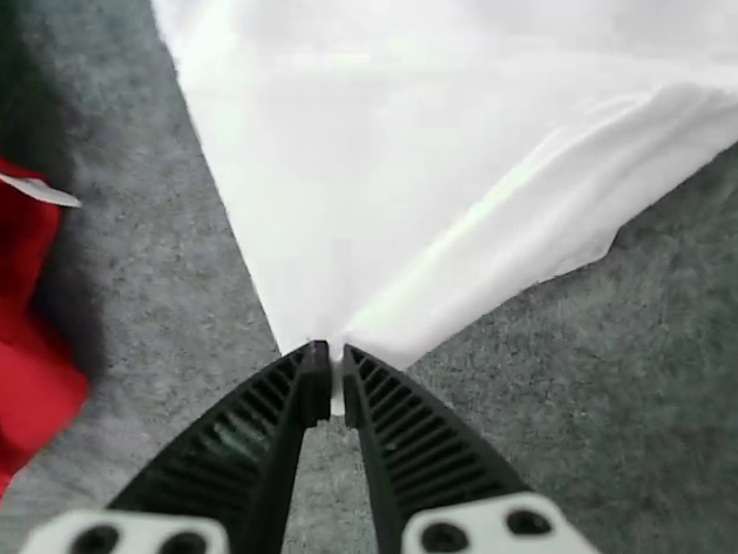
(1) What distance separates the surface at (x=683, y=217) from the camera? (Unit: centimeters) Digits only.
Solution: 15.7
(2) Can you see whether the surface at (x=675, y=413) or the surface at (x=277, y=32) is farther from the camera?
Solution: surface at (x=675, y=413)
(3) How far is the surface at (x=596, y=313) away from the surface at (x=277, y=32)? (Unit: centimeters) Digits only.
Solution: 12.4
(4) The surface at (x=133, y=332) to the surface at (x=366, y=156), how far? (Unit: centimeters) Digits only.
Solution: 9.1
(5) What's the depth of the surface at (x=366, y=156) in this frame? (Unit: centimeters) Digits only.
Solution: 15.2
